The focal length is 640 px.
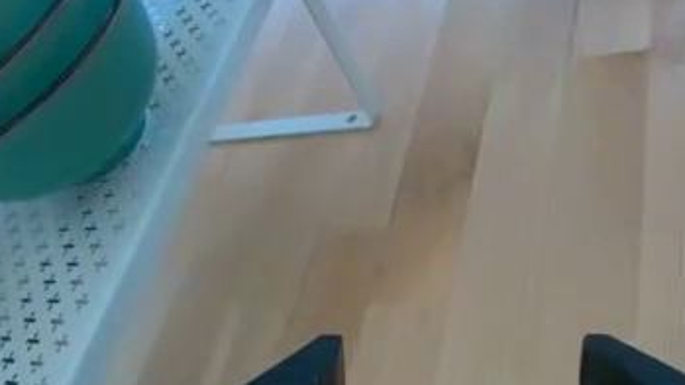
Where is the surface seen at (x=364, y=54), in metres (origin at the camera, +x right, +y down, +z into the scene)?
(0.017, -0.102, 0.488)

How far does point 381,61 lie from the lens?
1.554 ft

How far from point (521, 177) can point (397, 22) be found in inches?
7.55

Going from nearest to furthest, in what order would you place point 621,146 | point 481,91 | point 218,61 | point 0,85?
point 0,85 < point 218,61 < point 621,146 < point 481,91

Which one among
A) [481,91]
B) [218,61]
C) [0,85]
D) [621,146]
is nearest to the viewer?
[0,85]

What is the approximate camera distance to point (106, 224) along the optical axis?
0.830ft

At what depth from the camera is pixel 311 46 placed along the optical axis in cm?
52.2

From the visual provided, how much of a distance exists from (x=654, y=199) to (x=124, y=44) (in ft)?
0.827

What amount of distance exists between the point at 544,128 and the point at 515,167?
0.032 m

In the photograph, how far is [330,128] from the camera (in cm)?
44.7

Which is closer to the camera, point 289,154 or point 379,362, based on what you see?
point 379,362

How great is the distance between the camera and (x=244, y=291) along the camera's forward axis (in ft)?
1.278

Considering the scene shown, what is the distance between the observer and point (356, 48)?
1.630 feet

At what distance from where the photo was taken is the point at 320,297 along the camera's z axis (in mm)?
362

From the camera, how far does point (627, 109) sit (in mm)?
355

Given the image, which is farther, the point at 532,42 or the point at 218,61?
the point at 532,42

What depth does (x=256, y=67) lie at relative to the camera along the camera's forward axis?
535 mm

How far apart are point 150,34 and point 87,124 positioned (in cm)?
4.6

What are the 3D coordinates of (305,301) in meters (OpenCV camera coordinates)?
(-0.021, 0.063, 0.366)

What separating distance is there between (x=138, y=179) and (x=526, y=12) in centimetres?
29.7

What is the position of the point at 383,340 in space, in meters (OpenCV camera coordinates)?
(0.022, 0.078, 0.326)

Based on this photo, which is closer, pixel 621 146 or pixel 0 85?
pixel 0 85

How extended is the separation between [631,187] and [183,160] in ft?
0.728
